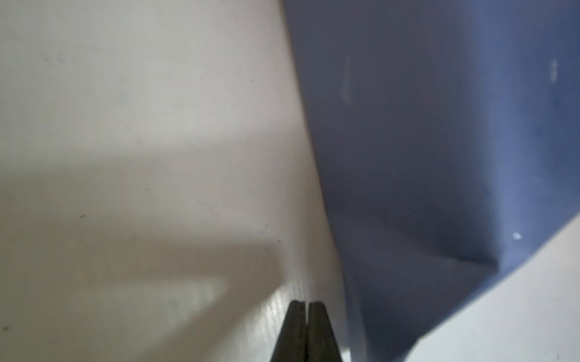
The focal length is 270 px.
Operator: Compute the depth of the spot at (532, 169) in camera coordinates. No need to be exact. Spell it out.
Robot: six centimetres
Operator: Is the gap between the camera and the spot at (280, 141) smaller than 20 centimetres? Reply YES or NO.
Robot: YES
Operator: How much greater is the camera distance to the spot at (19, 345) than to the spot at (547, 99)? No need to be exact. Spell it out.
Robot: two centimetres
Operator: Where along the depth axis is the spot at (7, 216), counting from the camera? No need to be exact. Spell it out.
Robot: eight centimetres
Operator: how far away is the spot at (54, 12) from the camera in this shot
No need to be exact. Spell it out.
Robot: eight centimetres
